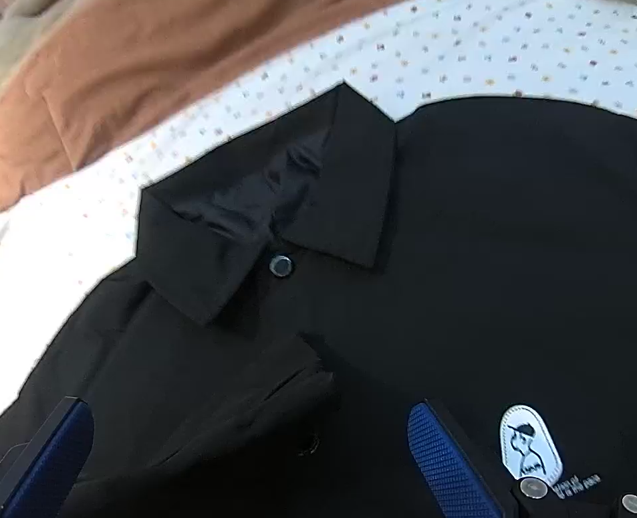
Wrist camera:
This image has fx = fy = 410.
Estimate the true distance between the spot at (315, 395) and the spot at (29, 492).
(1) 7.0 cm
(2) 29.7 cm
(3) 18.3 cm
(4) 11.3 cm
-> 4
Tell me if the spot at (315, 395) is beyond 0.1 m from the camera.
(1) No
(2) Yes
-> 2
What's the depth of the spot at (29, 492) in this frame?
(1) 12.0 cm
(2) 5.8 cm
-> 2
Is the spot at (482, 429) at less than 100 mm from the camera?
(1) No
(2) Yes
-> 1
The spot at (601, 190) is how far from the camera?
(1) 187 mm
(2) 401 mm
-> 1
